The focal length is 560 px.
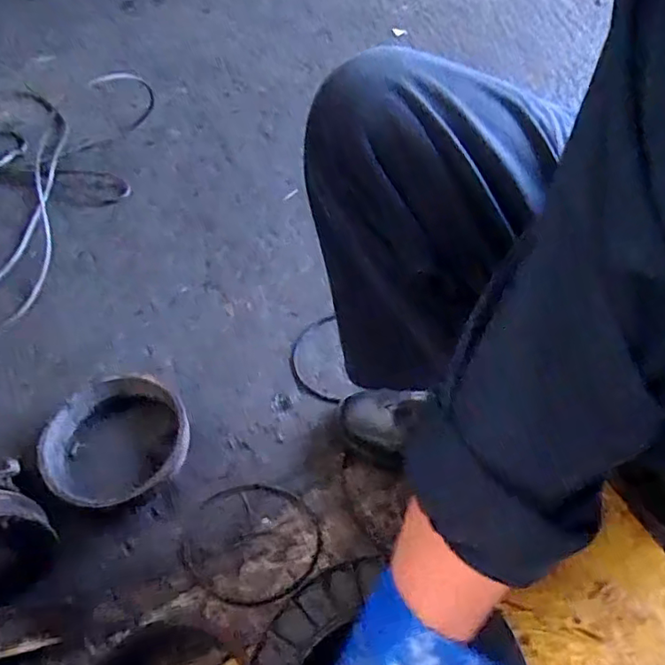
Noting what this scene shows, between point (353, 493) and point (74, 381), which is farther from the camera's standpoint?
point (74, 381)

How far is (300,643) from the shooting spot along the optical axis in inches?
19.74

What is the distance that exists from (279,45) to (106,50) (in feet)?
1.174

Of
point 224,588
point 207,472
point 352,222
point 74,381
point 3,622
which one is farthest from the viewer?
point 74,381

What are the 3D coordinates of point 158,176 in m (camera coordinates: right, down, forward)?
(-0.311, -0.280, 1.066)

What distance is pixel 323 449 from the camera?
73.0 centimetres

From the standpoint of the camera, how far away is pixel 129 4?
1295 mm

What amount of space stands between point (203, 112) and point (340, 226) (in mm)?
838

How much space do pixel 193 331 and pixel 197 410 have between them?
0.469 ft

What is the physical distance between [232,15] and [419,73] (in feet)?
3.299

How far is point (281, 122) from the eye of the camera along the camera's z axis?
111.7cm

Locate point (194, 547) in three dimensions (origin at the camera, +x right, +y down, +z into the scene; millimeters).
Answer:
(-162, 257, 683)

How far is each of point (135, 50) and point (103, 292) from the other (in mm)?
587

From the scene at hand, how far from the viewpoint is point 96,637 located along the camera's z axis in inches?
24.94

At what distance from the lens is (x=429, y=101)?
397 mm

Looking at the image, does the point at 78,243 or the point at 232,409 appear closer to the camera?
the point at 232,409

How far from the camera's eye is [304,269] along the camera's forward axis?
0.912 m

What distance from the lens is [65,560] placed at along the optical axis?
68.1 cm

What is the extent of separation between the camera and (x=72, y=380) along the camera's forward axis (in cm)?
82.0

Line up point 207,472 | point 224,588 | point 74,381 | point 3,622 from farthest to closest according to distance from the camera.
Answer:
point 74,381
point 207,472
point 224,588
point 3,622

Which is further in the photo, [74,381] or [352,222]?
[74,381]

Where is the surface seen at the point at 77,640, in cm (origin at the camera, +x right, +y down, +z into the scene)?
(-27.4, 33.4, 63.1)

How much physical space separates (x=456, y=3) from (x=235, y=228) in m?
0.700
